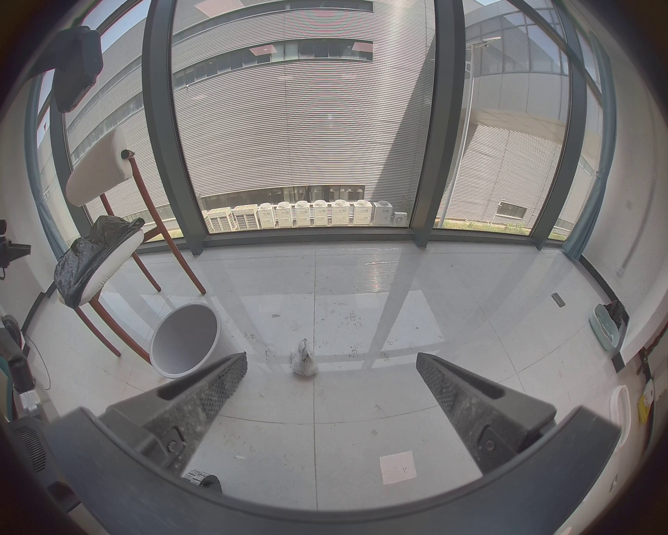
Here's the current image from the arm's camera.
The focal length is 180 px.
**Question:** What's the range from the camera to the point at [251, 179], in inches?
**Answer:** 36.5

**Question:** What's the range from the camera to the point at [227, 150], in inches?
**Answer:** 31.5

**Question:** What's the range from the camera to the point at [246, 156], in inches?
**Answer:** 33.0

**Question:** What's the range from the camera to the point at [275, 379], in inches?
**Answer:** 20.7

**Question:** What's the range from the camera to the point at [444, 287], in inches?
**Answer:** 33.0

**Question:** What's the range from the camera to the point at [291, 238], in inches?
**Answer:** 43.4

